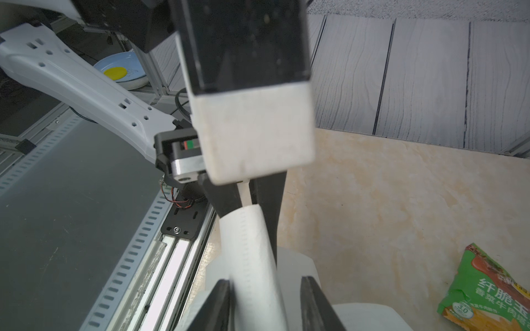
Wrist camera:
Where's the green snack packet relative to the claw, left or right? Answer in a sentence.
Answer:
In the photo, the green snack packet is found to the right of the gripper.
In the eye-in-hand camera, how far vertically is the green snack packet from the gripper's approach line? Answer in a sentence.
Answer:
The up/down offset of the green snack packet from the tool axis, in the tool frame, is 6.6 inches down.
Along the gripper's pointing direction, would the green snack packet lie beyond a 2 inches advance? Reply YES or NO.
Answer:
YES
